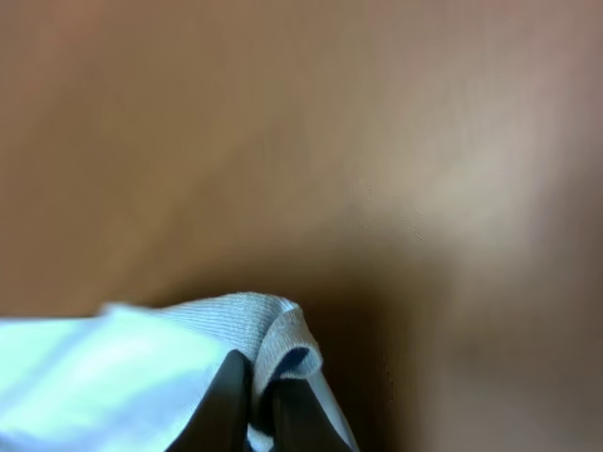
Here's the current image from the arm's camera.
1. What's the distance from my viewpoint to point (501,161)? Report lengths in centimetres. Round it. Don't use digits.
fourteen centimetres
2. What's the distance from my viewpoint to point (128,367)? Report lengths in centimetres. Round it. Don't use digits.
twenty centimetres
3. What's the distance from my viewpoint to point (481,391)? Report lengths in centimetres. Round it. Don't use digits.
fifteen centimetres
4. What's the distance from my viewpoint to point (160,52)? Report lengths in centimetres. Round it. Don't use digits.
twenty-two centimetres
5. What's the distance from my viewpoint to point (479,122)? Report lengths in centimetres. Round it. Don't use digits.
fifteen centimetres
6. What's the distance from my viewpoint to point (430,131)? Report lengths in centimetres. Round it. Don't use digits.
fifteen centimetres
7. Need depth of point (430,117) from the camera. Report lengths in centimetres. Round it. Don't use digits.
fifteen centimetres
